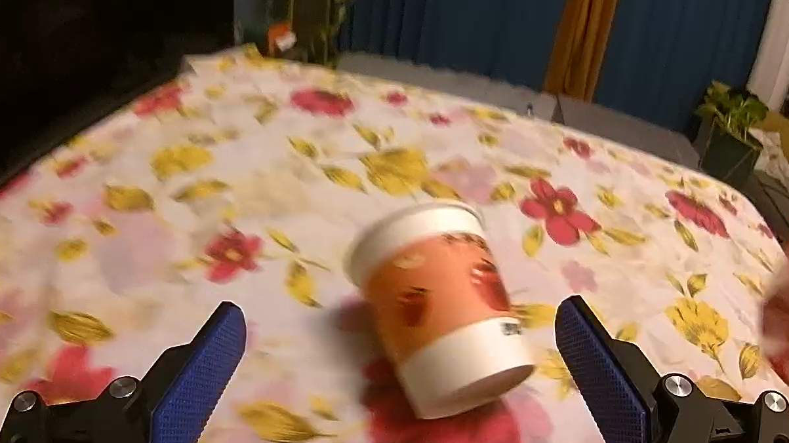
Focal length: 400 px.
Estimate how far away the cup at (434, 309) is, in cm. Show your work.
Actual size: about 5.5 cm
Edge pixels: (377, 332), (501, 283)
Apparent size = sqrt((501 - 377)^2 + (332 - 283)^2) = 133 px
Depth = focal length * actual size / apparent size = 400 * 5.5 / 133 = 16.5 cm
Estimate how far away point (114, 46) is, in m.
0.91
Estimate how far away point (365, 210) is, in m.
0.28
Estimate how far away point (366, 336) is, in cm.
19.6
